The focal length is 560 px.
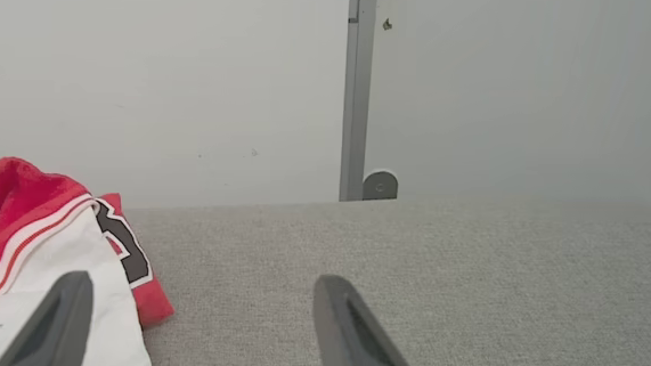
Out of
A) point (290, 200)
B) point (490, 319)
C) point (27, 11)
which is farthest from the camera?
point (290, 200)

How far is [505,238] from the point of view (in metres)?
0.415

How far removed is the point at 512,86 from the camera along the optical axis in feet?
2.397

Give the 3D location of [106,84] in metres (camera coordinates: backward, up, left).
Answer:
(-0.597, 0.110, 0.241)

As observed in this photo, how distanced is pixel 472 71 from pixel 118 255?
1.777 ft

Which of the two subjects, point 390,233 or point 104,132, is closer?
point 390,233

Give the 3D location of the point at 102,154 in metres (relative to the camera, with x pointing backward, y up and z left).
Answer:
(-0.633, 0.034, 0.261)

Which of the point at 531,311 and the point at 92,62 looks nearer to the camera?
the point at 531,311

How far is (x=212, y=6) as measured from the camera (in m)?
0.581

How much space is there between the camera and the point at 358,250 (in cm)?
39.0

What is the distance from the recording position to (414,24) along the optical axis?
680 millimetres

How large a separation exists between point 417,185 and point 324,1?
0.281 meters

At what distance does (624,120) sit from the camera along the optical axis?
0.767 metres

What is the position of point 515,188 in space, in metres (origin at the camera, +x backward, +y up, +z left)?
(-0.796, -0.008, -0.237)

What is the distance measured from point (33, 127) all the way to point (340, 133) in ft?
1.166

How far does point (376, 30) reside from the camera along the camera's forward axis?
26.53 inches

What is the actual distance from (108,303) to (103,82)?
40.2 centimetres

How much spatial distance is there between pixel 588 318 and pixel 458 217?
119 mm

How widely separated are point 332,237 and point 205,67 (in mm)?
295

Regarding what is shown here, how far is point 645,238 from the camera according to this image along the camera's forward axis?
42.7 cm

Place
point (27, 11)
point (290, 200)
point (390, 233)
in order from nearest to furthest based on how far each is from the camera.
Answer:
point (390, 233) < point (27, 11) < point (290, 200)

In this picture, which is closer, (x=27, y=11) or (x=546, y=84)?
(x=27, y=11)

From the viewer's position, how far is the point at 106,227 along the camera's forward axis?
11.37 inches
